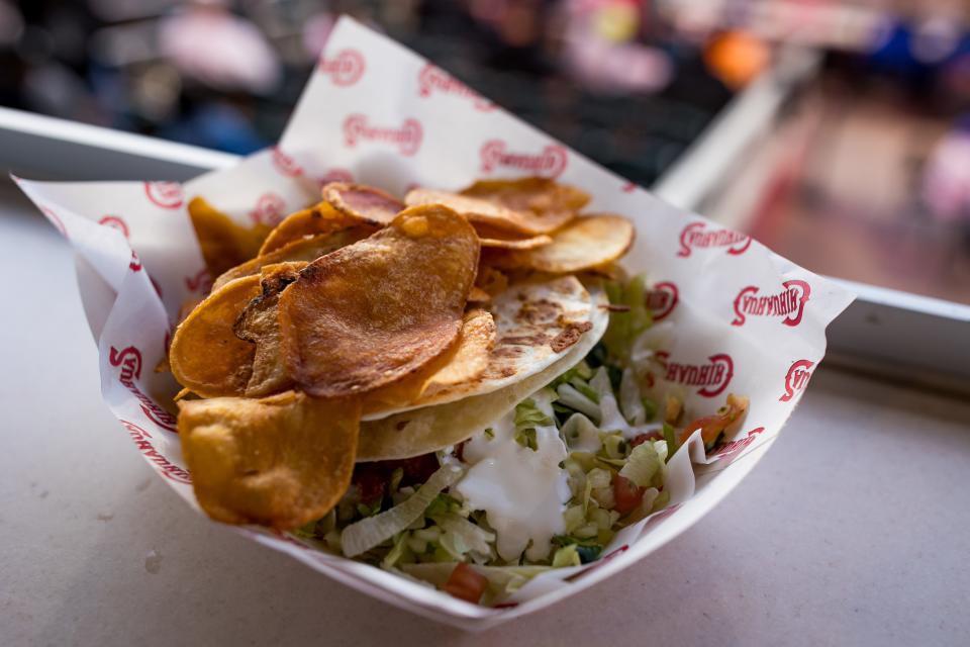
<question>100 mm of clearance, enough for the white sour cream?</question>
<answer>yep</answer>
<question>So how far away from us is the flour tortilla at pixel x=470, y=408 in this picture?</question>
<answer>356 mm</answer>
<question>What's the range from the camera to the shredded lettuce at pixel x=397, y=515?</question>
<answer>351 mm</answer>
